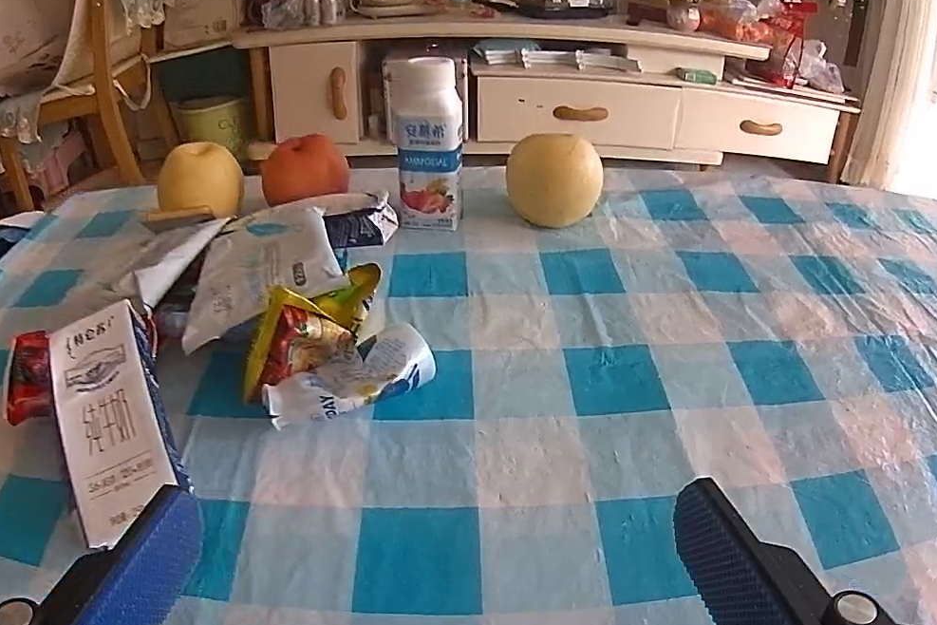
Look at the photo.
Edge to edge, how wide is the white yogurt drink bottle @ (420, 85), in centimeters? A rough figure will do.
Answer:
5 centimeters.
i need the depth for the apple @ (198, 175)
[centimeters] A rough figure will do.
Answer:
45 centimeters.
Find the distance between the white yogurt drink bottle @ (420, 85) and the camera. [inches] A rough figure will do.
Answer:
16 inches.
